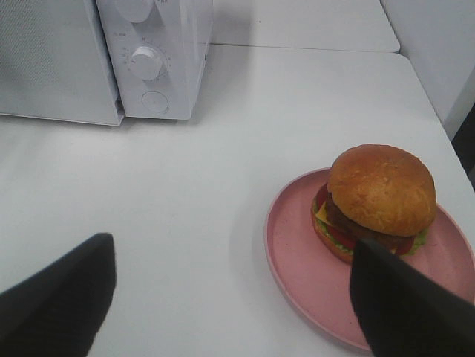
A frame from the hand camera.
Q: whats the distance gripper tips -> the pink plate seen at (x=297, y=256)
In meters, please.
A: 0.271m
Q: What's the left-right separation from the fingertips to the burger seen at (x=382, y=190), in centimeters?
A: right: 13.1cm
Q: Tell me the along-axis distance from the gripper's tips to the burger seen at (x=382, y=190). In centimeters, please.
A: 19.4cm
